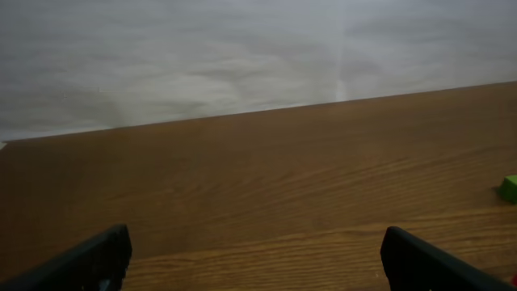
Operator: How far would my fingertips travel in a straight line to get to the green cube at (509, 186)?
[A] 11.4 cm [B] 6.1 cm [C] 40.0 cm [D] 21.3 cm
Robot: C
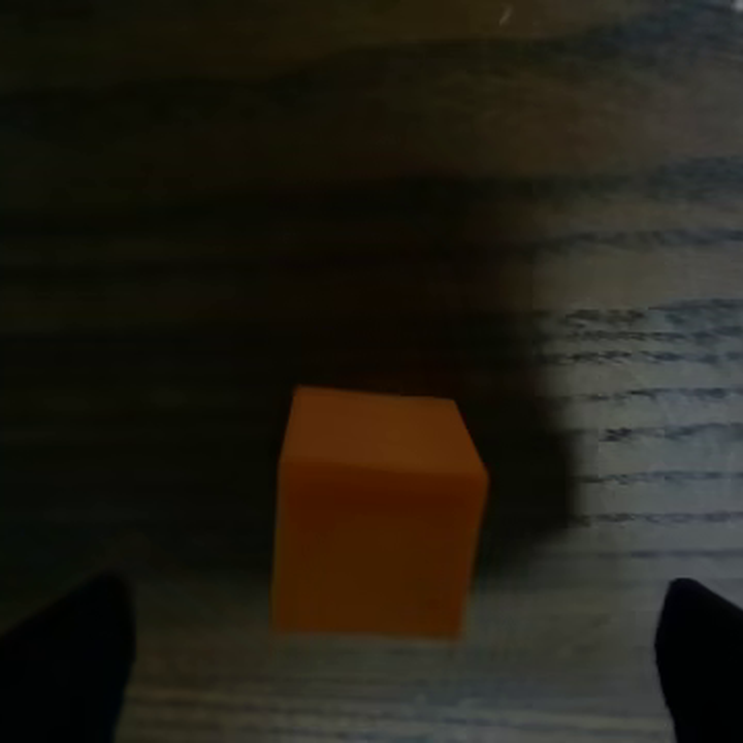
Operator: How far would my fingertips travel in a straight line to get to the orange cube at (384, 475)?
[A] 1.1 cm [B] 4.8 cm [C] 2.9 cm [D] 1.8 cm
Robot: C
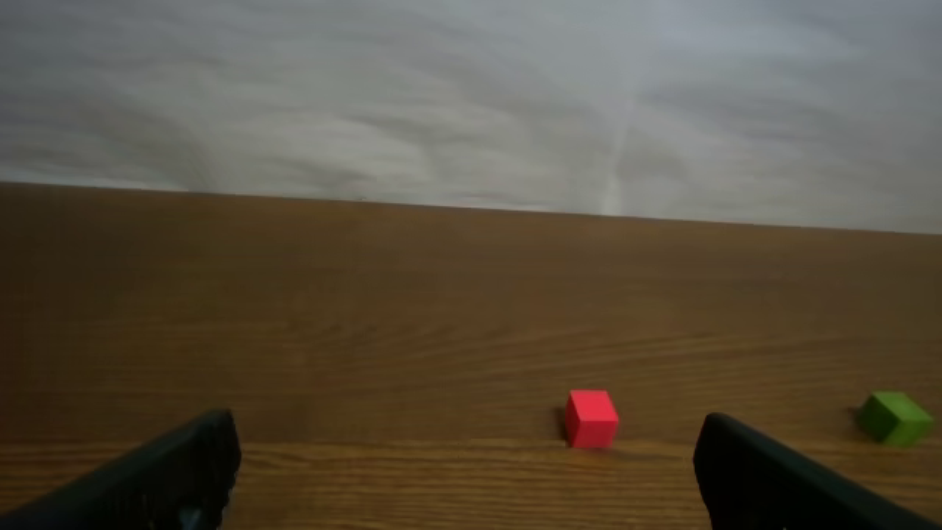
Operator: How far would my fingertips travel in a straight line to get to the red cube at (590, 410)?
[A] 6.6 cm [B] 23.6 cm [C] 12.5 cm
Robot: B
